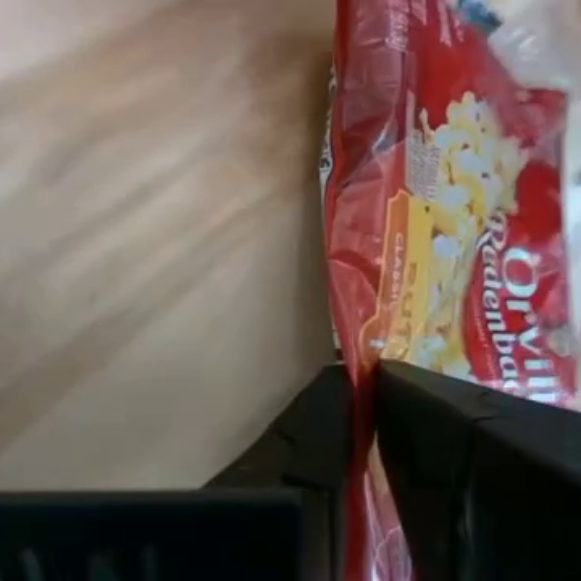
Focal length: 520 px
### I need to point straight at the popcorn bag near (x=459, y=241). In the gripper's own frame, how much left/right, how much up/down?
1.1 inches right, then 0.9 inches up

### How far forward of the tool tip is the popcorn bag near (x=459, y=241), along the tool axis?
Approx. 1.4 inches

